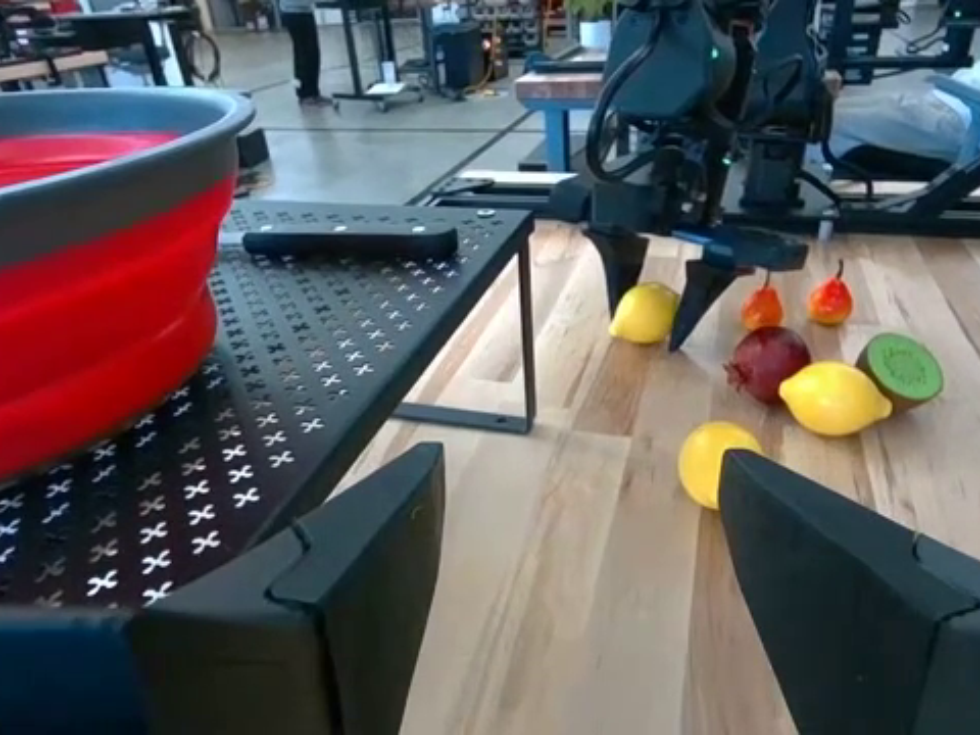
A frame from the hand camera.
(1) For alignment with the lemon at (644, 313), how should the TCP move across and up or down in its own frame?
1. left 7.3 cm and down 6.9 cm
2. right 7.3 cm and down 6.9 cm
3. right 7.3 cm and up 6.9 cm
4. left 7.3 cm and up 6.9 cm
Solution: 2
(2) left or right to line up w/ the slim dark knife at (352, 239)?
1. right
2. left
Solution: 2
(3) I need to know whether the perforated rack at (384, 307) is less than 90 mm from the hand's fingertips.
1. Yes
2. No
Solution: 2
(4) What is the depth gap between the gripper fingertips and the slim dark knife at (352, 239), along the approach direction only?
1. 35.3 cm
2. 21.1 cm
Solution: 2
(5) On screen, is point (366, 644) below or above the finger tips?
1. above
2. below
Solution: 2
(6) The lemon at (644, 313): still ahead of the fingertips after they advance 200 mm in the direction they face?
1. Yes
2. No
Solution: 1
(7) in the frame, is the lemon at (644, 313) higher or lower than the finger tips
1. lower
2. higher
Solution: 2
